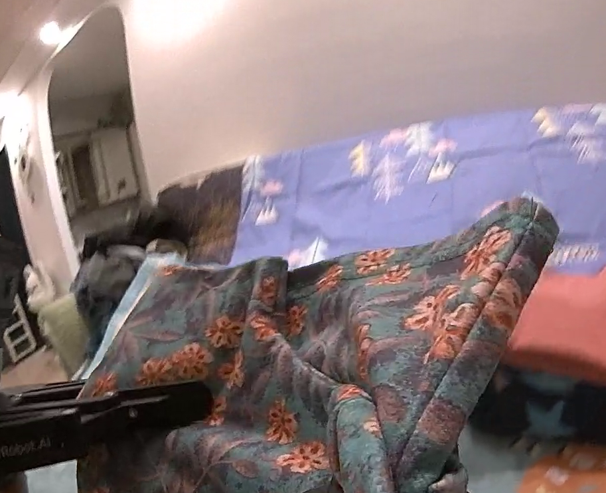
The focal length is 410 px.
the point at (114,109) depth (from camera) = 362.3cm
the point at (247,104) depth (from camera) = 163.2cm
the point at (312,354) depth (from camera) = 14.6cm
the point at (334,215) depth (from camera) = 123.9cm
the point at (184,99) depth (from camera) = 179.6cm
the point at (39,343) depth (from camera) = 337.7cm
